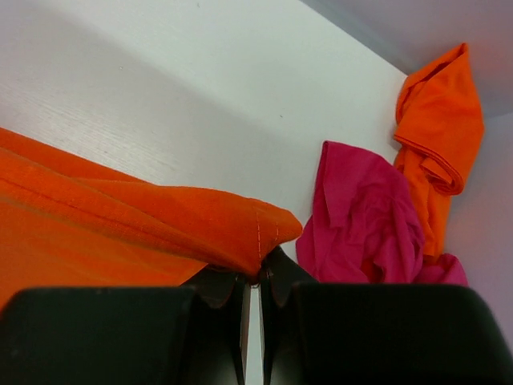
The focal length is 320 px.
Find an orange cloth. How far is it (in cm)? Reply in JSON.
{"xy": [438, 115], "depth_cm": 44.7}
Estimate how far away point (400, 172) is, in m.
0.464
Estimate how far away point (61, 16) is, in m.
0.365
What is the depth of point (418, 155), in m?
0.453
